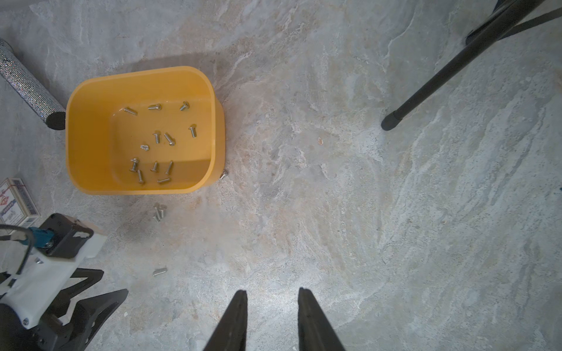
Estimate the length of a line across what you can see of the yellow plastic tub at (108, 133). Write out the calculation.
Physical size ≈ 18.6 cm
Edge pixels: (143, 71), (146, 193)
Size in the image = √((146 - 143)² + (193 - 71)²) = 122 px
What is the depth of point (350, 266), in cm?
29.7
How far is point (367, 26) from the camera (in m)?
0.30
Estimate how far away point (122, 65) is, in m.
0.37
